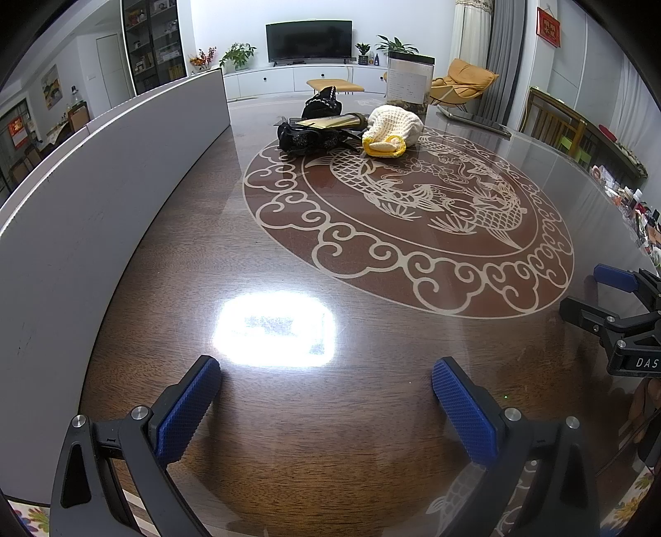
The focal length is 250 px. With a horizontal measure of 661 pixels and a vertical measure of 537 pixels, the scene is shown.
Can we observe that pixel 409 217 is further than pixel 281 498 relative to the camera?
Yes

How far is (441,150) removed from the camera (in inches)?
10.78

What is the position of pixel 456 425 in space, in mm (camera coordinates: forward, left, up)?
(81, -53, -56)

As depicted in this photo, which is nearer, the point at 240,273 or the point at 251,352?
the point at 251,352

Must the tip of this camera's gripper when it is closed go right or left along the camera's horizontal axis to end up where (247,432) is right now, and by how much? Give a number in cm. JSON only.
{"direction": "left", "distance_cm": 3.6}

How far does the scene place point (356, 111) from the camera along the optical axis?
370 mm

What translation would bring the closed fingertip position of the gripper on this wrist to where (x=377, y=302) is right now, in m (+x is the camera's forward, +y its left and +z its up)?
(0.014, -0.031, 0.025)

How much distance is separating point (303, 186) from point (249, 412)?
0.185 meters

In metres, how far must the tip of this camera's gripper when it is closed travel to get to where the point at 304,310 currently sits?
0.027

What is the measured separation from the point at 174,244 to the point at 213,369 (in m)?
0.120

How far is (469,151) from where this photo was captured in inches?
11.12

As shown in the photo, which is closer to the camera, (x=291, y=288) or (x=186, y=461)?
(x=186, y=461)

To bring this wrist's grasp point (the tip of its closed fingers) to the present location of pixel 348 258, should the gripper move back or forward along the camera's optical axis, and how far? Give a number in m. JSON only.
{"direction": "forward", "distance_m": 0.034}

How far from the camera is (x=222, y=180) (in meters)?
0.231

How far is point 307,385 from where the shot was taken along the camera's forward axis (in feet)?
0.387

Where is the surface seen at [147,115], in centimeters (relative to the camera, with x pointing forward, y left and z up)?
(15.2, 16.3, 15.7)

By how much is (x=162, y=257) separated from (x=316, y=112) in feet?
0.838

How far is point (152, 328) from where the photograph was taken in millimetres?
135

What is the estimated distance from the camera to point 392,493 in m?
0.084

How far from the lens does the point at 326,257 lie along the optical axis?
0.542ft

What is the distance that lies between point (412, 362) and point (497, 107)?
10.143 ft

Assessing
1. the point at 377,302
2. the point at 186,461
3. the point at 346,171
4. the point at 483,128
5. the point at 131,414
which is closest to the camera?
the point at 131,414

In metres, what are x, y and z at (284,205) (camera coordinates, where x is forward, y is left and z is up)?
(0.199, 0.032, 0.066)

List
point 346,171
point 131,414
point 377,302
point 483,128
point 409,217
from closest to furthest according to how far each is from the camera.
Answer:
point 131,414 → point 377,302 → point 409,217 → point 346,171 → point 483,128

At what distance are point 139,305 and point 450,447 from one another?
20.9cm

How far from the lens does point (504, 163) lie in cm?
27.3

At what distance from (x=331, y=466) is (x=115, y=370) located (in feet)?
0.466
